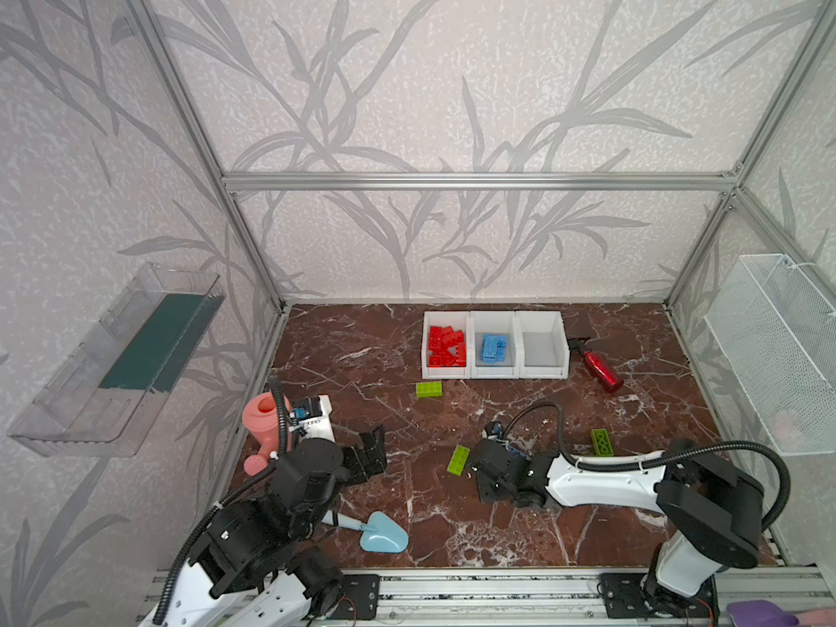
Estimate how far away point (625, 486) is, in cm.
51.2
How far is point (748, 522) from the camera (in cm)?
45.3
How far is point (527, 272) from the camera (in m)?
1.203
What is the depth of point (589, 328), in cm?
116.9
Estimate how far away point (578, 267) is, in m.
1.191
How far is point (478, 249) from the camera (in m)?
1.135
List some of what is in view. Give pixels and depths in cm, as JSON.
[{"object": "green lego", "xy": [423, 390], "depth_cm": 101.8}, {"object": "red lego", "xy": [449, 351], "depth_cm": 109.3}, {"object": "white wire basket", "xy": [792, 378], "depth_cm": 80.9}, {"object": "white left bin", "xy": [455, 319], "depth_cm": 110.6}]
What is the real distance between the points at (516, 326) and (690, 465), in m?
0.613
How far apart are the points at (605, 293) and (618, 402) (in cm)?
39.0
